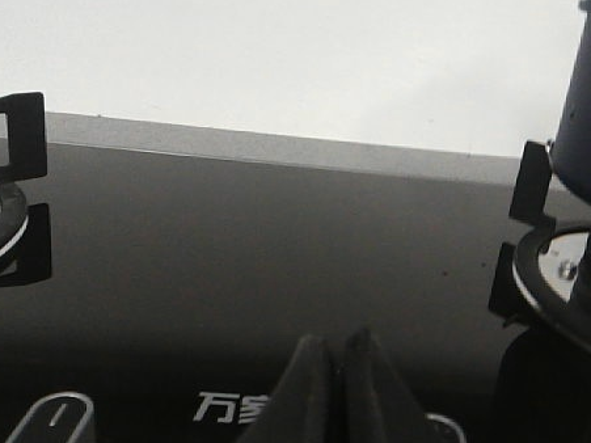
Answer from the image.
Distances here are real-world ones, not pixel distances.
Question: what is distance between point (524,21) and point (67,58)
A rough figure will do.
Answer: Approximately 38 centimeters

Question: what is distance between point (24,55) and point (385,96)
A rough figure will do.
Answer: Approximately 30 centimeters

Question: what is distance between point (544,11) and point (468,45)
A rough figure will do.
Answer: Approximately 7 centimeters

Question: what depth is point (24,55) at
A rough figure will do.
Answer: Approximately 55 centimeters

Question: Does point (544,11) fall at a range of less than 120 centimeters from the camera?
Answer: Yes

